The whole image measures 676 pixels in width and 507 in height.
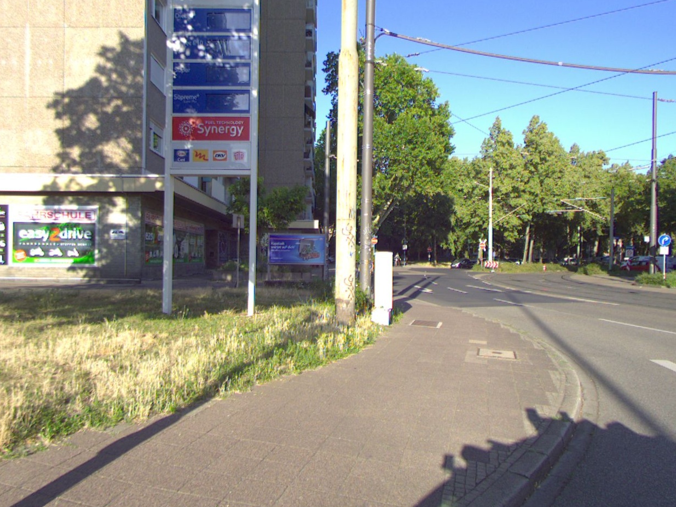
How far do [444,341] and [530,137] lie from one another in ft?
201

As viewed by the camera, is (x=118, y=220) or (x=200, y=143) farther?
(x=118, y=220)

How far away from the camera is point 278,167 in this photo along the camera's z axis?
153 ft

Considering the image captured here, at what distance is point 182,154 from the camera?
1028cm

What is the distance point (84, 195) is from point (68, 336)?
16473 millimetres

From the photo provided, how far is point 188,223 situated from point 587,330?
22.6 m

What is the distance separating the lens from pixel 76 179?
21166 mm

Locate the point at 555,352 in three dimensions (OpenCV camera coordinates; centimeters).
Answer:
(324, 143, 831)

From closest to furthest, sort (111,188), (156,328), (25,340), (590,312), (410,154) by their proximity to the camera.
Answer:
(25,340) → (156,328) → (590,312) → (111,188) → (410,154)

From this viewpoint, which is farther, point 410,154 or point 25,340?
point 410,154

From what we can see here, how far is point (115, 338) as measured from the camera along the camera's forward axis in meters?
6.77

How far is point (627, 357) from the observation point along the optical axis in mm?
8367

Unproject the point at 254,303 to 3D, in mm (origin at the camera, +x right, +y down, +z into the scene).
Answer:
(-1811, 1038, 11614)

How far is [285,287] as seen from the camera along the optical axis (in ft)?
54.3

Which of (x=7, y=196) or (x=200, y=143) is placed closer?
(x=200, y=143)

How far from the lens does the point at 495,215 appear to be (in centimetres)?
5978

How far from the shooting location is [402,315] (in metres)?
12.0

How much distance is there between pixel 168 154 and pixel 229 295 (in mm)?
4127

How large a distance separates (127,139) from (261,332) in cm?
1699

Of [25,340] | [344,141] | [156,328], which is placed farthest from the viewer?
[344,141]

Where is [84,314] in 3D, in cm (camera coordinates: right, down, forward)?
(-451, 103, 942)

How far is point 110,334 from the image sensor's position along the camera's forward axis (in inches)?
283

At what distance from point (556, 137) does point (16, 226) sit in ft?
190
